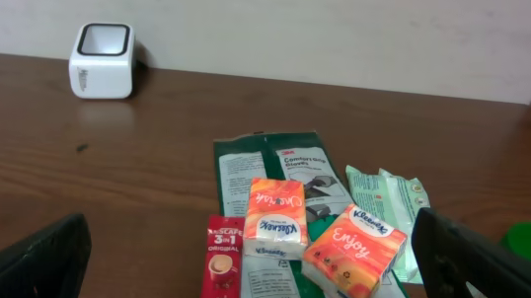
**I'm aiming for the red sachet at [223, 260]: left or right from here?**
Left.

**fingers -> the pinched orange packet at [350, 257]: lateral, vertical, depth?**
Right: 7.8 cm, then down: 11.9 cm, then forward: 10.3 cm.

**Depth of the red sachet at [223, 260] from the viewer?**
Approx. 25.6 cm.

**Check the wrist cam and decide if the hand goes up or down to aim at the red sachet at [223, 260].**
Down.

